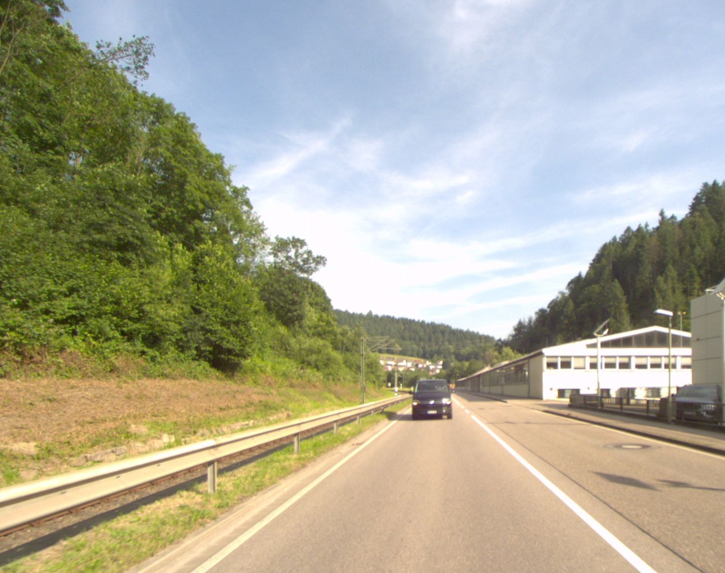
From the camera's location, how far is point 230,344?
1217 inches

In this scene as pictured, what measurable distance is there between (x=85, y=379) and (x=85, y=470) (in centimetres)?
810

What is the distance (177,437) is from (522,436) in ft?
41.2

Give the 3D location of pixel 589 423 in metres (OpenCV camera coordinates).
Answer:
(8.63, 5.02, 16.40)

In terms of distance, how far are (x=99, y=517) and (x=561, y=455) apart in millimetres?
8874

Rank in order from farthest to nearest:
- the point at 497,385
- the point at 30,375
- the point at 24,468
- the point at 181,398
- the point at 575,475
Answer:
1. the point at 497,385
2. the point at 181,398
3. the point at 30,375
4. the point at 24,468
5. the point at 575,475

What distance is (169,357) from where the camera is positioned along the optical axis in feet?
85.8

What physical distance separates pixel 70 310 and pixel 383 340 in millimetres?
37262

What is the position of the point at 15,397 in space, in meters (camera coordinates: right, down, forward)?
(-10.22, 3.52, 15.93)

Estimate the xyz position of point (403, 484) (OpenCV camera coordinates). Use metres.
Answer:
(0.71, 3.40, 7.81)

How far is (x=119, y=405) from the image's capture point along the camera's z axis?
1882 cm

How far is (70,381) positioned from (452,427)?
48.5ft

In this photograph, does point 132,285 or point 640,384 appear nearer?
point 132,285

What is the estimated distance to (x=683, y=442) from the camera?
33.8 ft

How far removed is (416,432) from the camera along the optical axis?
659 inches

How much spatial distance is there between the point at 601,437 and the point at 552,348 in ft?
94.3

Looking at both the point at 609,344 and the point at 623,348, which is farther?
the point at 609,344

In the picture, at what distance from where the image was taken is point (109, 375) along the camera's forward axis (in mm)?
22968

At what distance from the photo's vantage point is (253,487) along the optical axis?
7.60 meters

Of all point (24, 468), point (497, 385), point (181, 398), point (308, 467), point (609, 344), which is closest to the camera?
point (308, 467)

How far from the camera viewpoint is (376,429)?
59.3ft

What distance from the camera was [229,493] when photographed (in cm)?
725

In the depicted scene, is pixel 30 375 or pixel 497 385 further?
pixel 497 385
